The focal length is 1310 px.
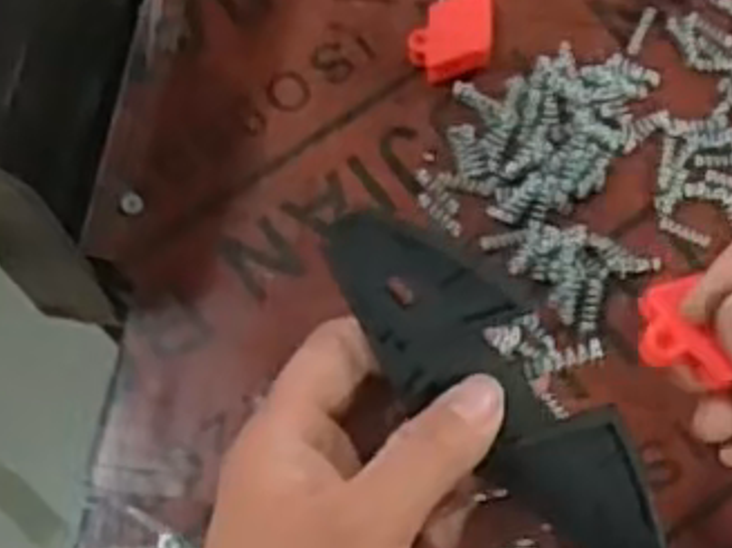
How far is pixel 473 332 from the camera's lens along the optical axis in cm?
34.7

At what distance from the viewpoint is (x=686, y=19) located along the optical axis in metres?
0.555

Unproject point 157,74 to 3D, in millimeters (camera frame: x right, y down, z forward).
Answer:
(-86, -82, 568)

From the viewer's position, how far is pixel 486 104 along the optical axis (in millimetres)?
543

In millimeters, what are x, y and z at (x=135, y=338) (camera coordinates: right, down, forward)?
(-89, 26, 522)

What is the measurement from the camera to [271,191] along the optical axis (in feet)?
1.767

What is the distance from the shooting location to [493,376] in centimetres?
34.6

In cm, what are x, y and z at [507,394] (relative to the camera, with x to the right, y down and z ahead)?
(3.7, 3.2, 34.4)

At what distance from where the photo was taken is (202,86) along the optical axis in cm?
56.4

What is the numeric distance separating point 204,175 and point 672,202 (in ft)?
0.623

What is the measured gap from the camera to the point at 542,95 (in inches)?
21.23

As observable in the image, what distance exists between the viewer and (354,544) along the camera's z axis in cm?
30.6

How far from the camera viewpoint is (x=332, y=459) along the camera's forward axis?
0.341 m
